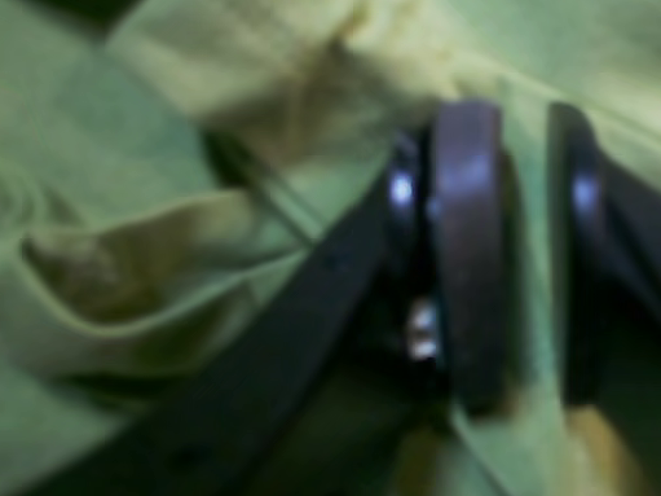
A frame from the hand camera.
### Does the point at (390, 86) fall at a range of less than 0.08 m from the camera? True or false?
False

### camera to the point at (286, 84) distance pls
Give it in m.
0.108 m

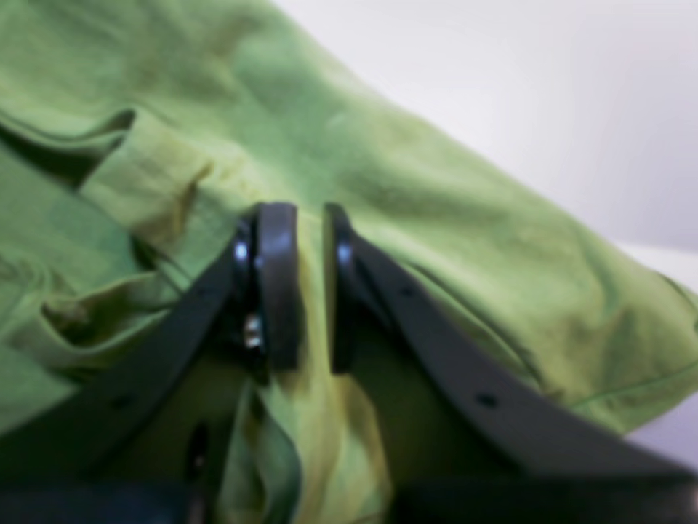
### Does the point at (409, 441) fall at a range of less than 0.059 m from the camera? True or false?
False

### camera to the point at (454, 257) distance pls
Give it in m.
0.129 m

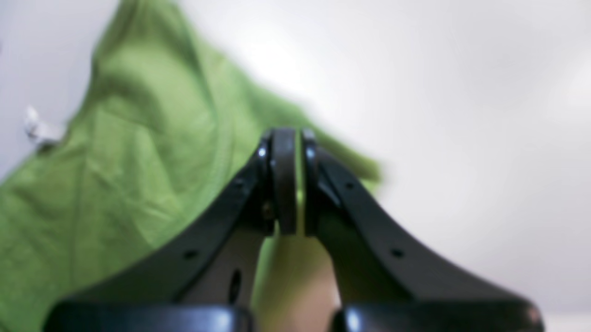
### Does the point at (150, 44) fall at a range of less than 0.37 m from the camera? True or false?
True

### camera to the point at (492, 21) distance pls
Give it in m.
0.226 m

